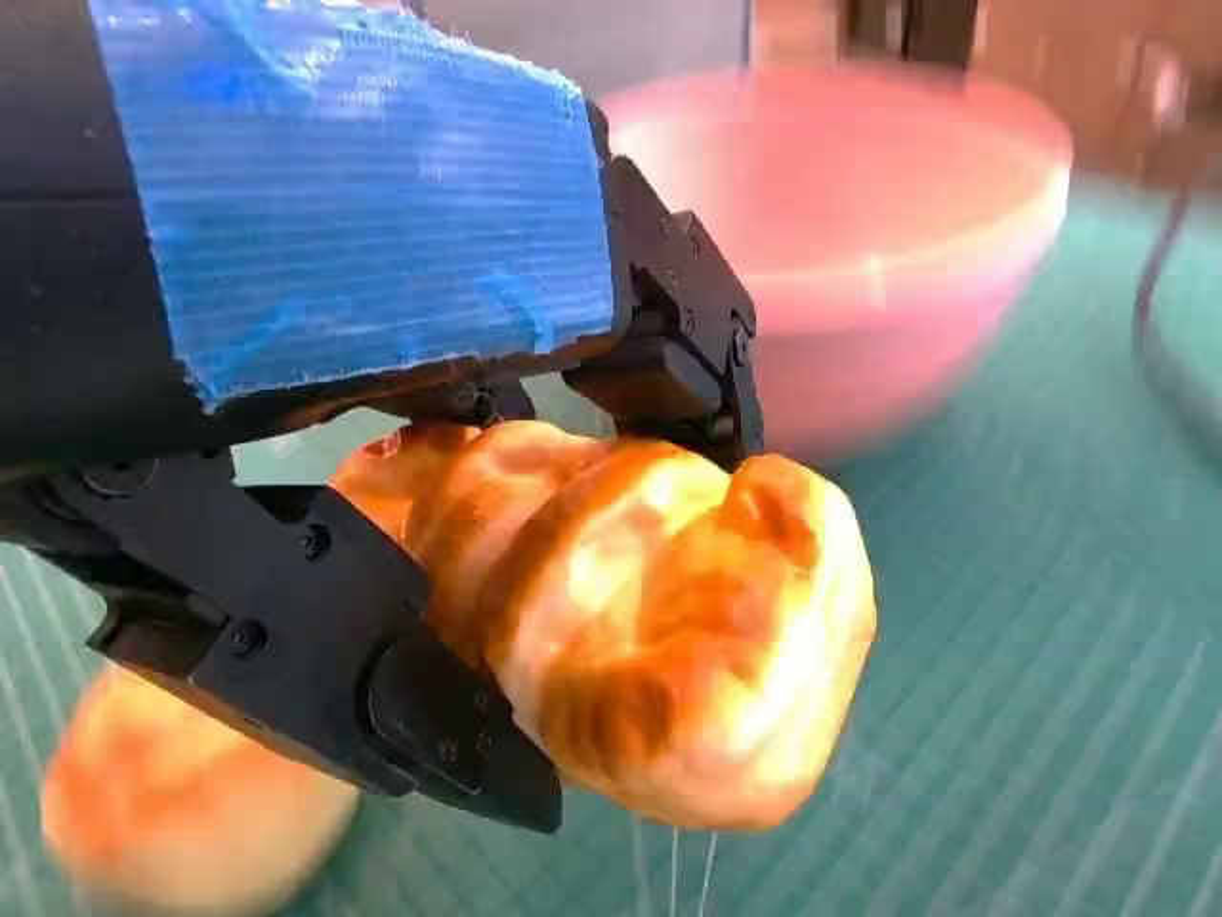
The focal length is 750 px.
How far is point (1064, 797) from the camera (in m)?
0.17
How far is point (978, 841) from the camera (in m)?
0.17
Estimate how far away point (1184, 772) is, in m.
0.17
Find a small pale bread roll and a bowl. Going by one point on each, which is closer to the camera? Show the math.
Small pale bread roll: pixel (172, 812), depth ~ 16.7 cm
Bowl: pixel (795, 163), depth ~ 33.5 cm
Comparison: 16.7 < 33.5
Closer: small pale bread roll
